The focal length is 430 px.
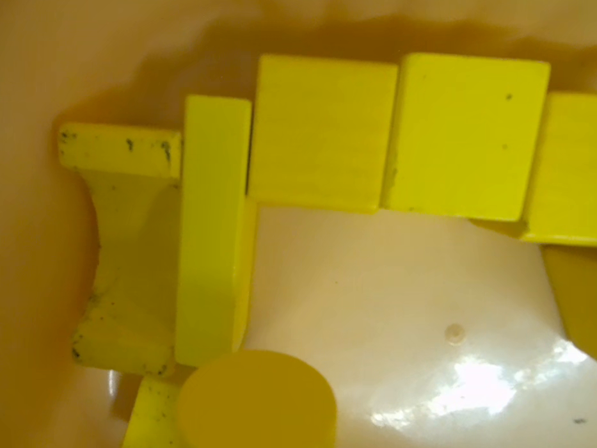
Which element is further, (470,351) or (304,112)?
(470,351)

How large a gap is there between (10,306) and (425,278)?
4.33 inches

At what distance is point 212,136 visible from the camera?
9.6cm

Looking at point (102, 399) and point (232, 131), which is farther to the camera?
point (102, 399)

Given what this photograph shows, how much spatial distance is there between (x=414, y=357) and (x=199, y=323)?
70 millimetres

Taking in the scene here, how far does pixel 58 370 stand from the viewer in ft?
0.36

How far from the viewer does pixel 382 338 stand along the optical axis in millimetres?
133

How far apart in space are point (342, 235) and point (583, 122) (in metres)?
0.06

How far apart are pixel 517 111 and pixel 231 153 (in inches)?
2.32

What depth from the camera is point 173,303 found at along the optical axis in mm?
112

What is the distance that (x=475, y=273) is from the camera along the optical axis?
131 mm

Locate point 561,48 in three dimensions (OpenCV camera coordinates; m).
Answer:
(0.058, -0.036, 0.110)

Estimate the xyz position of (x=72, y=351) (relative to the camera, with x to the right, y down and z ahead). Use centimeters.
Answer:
(-6.1, 3.2, 10.7)

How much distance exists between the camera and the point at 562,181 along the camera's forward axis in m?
0.10

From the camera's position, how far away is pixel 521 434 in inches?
5.44

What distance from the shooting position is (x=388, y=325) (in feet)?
0.44

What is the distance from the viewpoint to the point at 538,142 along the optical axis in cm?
9.9

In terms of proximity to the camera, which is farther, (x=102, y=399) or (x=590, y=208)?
(x=102, y=399)

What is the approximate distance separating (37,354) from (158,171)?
0.181 feet

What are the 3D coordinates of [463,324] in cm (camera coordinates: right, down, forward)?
(4.8, 2.8, 13.3)

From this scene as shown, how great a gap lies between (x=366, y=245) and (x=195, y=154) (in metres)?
0.06
